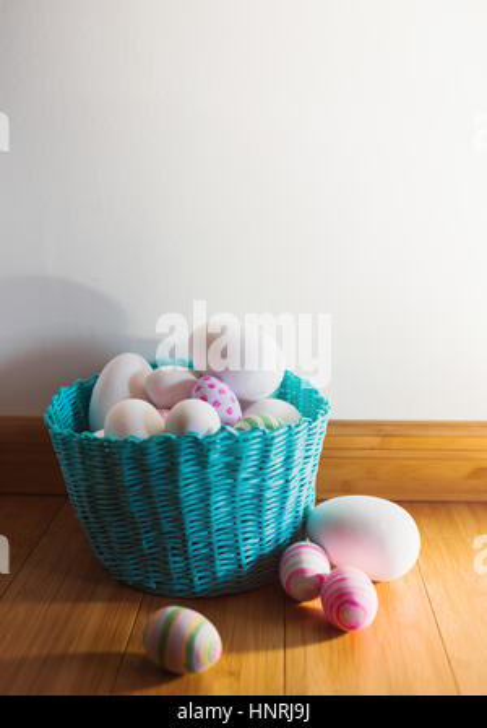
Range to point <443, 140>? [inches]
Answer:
Around 39.3 in.
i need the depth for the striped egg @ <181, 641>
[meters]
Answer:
Around 0.793 m.
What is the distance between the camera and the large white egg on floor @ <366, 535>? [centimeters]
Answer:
Around 89.7 cm.
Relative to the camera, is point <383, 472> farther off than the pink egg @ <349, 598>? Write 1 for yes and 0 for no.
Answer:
1
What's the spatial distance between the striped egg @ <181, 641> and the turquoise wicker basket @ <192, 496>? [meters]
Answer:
Around 0.113 m.
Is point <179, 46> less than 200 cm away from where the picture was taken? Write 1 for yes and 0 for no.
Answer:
1
